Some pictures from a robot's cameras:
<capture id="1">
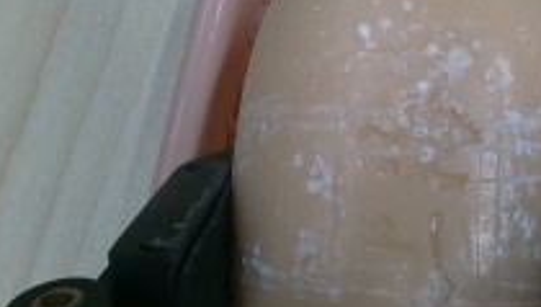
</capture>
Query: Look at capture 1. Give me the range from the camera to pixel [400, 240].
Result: That's 71 mm.
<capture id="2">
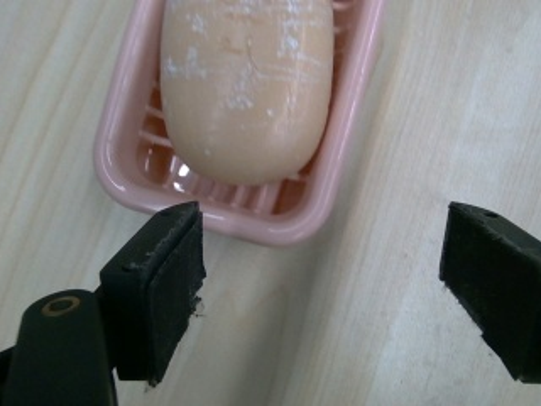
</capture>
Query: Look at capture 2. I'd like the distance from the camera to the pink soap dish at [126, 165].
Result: About 135 mm.
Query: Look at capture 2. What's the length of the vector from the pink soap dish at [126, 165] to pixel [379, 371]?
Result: Close to 129 mm.
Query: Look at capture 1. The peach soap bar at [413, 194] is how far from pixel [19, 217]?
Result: It comes to 120 mm.
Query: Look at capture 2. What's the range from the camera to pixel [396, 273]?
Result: Depth: 150 mm.
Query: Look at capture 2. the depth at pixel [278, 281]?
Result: Close to 154 mm.
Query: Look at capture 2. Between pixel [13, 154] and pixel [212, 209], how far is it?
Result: Roughly 104 mm.
